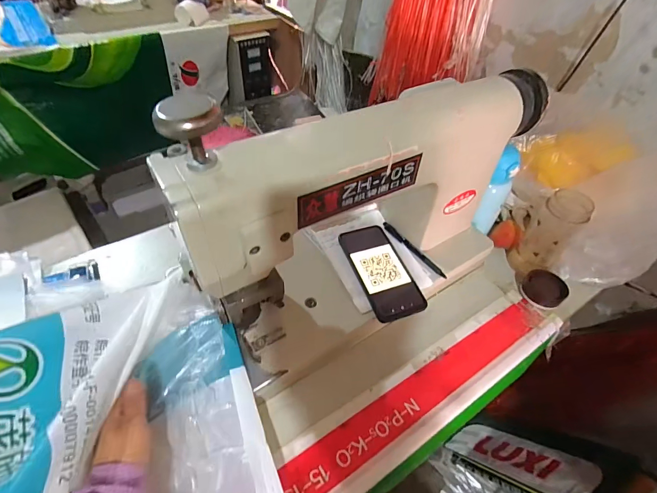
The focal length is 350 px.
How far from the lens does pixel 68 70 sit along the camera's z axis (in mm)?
1171

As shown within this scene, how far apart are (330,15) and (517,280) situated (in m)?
1.184

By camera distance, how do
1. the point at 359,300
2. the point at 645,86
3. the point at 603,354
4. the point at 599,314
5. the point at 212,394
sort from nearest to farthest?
1. the point at 212,394
2. the point at 359,300
3. the point at 645,86
4. the point at 603,354
5. the point at 599,314

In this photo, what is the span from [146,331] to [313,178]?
288 millimetres

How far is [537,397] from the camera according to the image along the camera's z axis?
100.8 cm

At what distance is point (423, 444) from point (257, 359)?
241mm

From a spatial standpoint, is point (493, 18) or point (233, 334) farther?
point (493, 18)

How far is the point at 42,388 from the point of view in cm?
34.2

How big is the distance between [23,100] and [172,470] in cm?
137.6

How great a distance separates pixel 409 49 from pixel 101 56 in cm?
103.5

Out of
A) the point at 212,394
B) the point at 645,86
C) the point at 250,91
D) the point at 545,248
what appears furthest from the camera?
the point at 250,91

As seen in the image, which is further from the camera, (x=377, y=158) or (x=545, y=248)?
(x=545, y=248)

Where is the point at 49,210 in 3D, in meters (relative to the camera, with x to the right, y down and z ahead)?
(-1.021, -0.133, 1.287)

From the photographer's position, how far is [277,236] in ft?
1.149

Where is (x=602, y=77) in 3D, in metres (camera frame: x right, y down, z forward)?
(0.596, -0.367, 0.765)

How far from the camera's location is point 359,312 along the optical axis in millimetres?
500

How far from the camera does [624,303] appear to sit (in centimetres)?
89.3

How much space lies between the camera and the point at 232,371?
0.426m

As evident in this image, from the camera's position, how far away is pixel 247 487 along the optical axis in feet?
1.176

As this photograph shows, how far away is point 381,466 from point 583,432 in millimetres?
726

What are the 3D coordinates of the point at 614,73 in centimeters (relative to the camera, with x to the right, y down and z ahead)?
(60.8, -36.8, 74.8)

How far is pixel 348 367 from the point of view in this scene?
50.5 centimetres

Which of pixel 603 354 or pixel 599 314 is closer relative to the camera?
pixel 603 354
